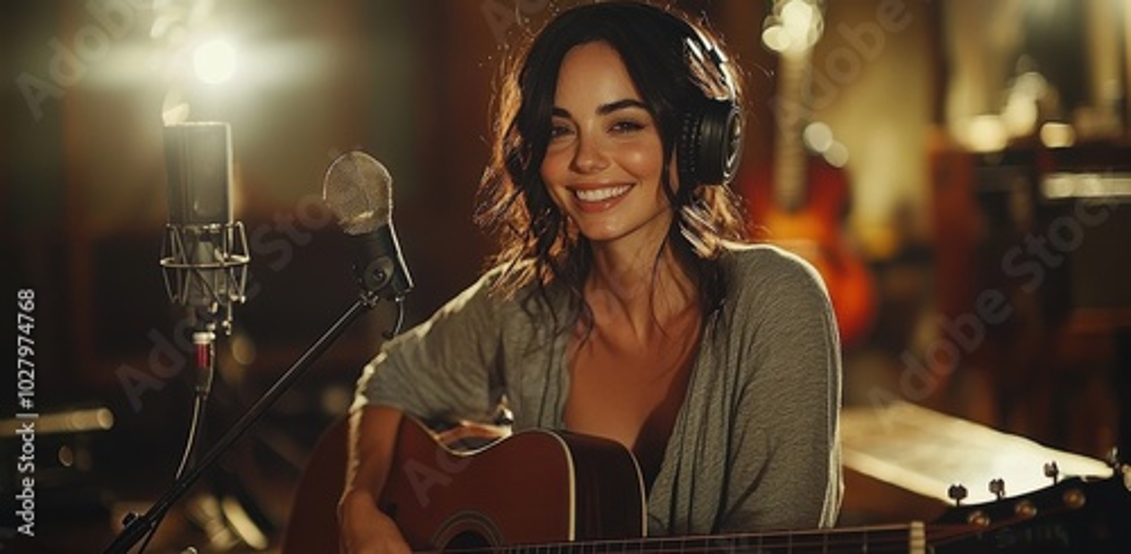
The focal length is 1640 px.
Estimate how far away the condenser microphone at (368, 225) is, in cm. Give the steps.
Opposite edges: (353, 151), (383, 297)
Real size parallel to the image plane ≈ 18.4 cm
Size in the image = √((383 − 353)² + (297 − 151)²) = 149 px
Depth = focal length × real size / size in the image = 1640 × 18.4 / 149 = 202.5 cm
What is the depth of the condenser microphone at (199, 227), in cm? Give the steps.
Opposite edges: (208, 121), (203, 332)
Real size parallel to the image plane ≈ 30.1 cm
Size in the image = √((208 − 203)² + (332 − 121)²) = 211 px
Depth = focal length × real size / size in the image = 1640 × 30.1 / 211 = 234.0 cm
